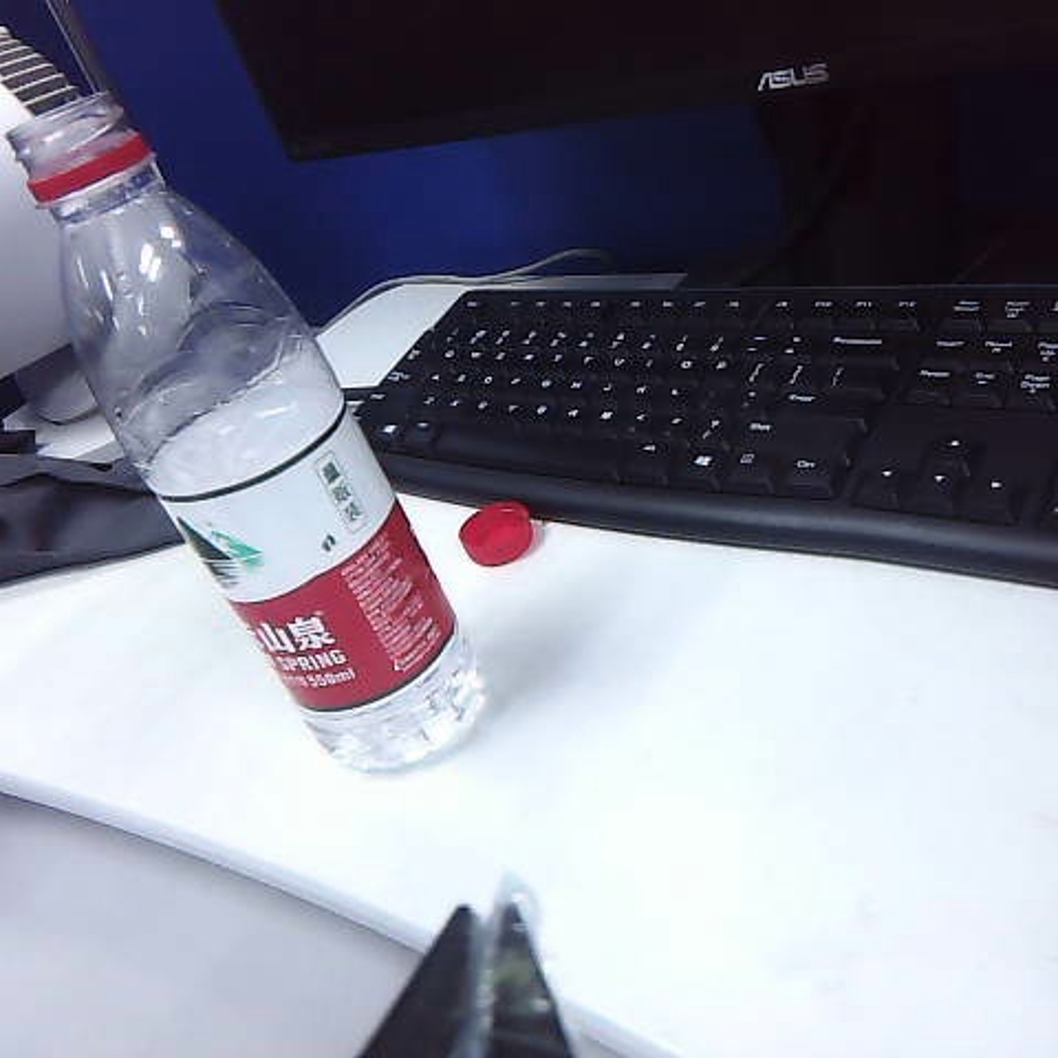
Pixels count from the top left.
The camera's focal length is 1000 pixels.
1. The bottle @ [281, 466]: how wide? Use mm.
Roughly 60 millimetres
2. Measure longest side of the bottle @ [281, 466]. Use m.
Roughly 0.225 metres
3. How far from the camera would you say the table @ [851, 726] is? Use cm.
Roughly 31.9 centimetres
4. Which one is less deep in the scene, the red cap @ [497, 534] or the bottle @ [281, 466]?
The bottle
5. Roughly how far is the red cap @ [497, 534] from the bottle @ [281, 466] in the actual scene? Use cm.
Roughly 17.1 centimetres
